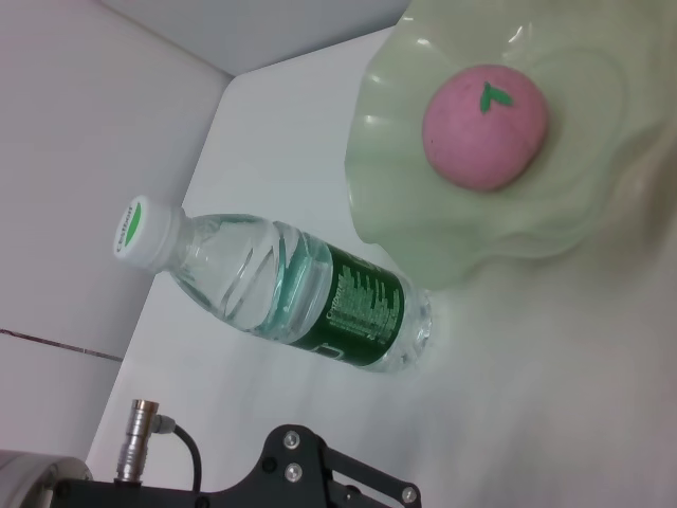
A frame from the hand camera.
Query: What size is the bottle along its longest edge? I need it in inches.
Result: about 7.0 in
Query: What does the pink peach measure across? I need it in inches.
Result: about 2.4 in
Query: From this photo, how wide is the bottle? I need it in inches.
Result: about 2.3 in
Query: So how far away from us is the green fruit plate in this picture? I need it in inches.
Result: about 13.9 in
